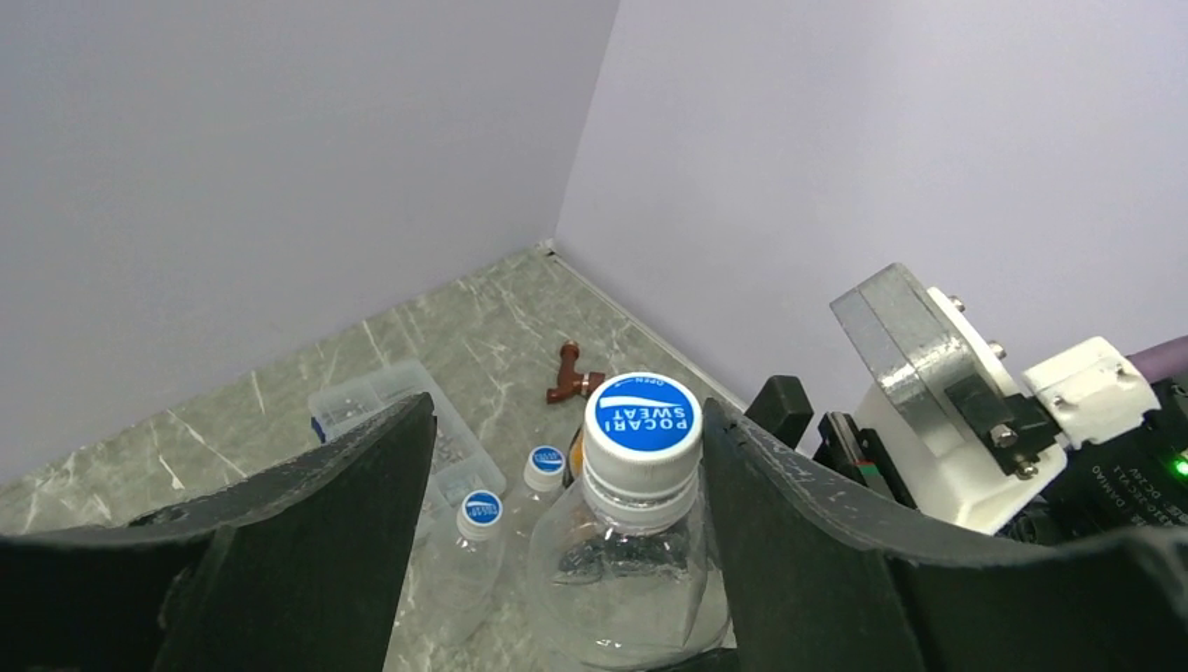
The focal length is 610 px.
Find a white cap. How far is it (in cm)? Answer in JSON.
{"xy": [481, 511], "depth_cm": 43.5}
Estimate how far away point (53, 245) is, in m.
0.47
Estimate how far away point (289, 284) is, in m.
0.68
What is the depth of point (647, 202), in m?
0.90
